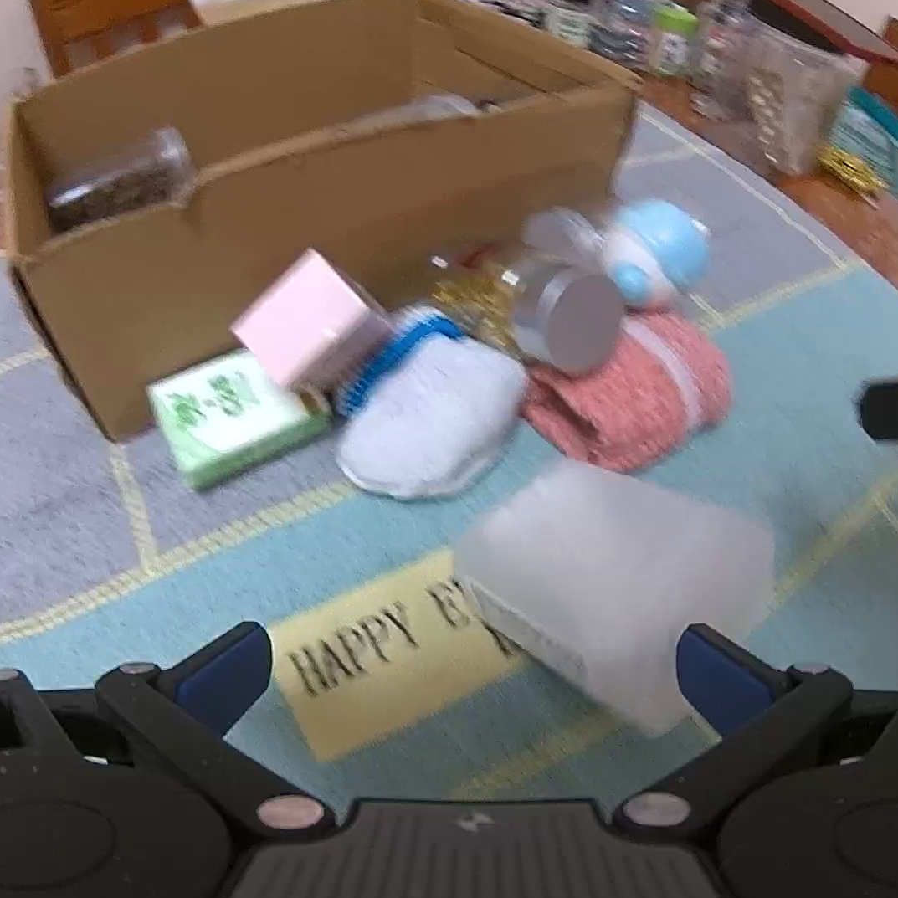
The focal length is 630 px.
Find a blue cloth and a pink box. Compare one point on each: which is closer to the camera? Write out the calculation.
Blue cloth: at (51, 551), depth ≈ 20.7 cm
Pink box: at (315, 325), depth ≈ 18.6 cm
Depths: 18.6 < 20.7
Closer: pink box
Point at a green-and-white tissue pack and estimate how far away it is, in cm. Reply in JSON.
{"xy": [223, 415], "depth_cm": 22.1}
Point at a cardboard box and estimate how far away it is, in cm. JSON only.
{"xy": [135, 298], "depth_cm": 18.9}
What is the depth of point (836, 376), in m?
0.296
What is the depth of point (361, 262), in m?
0.244
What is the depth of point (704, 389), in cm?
24.5
